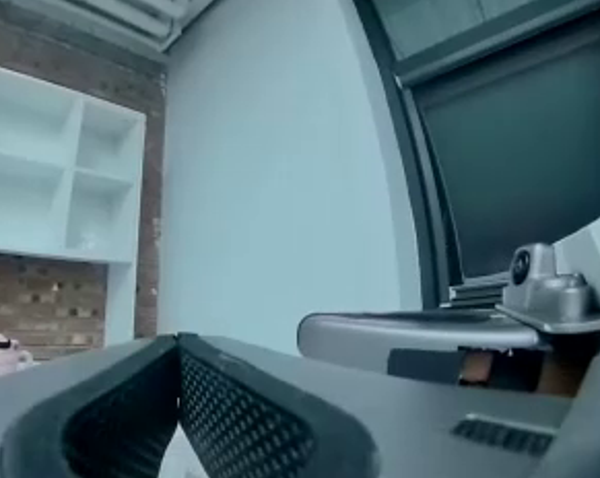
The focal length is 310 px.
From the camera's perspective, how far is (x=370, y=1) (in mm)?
1320

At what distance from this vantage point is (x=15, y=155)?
678mm

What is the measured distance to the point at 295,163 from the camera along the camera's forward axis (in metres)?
1.097

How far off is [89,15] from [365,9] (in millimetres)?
1354

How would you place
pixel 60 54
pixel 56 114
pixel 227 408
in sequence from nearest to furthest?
pixel 227 408 < pixel 56 114 < pixel 60 54

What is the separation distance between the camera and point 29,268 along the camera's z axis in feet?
3.002

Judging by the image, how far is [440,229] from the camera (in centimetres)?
105.2

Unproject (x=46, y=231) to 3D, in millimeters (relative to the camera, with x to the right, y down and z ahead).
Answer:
(-928, 8, 907)

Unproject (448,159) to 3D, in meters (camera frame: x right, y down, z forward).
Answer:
(0.518, -0.249, 1.092)

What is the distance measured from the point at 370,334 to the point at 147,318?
1.489m

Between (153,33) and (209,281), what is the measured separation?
4.296 ft

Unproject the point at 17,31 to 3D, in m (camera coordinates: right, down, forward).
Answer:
(-1.249, -0.978, 0.830)

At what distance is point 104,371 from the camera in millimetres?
75

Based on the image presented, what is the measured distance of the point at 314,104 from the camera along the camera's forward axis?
1069mm

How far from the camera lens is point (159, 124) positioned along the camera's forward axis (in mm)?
1546

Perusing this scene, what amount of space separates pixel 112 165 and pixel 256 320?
911 mm

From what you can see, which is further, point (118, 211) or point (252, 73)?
point (252, 73)

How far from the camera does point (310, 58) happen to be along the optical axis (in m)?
1.085

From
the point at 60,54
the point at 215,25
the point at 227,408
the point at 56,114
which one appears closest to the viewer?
the point at 227,408

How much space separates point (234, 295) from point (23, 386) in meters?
1.160

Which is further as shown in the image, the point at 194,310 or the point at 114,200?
the point at 194,310

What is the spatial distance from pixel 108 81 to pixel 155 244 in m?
0.930

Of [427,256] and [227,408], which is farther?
[427,256]
